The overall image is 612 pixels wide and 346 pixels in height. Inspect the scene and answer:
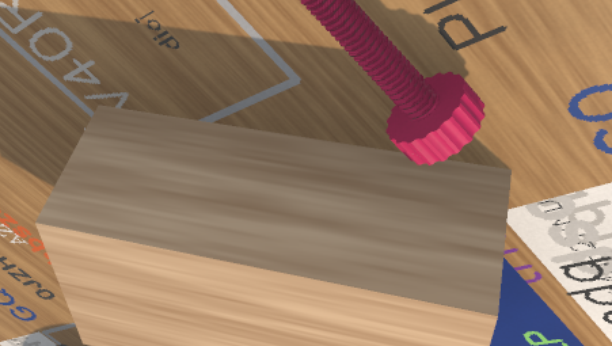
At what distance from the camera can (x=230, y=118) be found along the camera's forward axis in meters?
0.211

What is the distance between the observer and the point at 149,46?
19.8 cm

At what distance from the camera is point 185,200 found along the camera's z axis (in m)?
0.197

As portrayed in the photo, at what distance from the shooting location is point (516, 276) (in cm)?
23.2

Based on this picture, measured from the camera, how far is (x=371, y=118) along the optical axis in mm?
200

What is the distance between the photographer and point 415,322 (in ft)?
0.611

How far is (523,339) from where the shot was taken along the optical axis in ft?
0.833

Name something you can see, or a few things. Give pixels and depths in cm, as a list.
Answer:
- bolt [424,106]: 17.6 cm
- block [282,261]: 18.6 cm

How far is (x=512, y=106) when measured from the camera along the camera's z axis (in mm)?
188
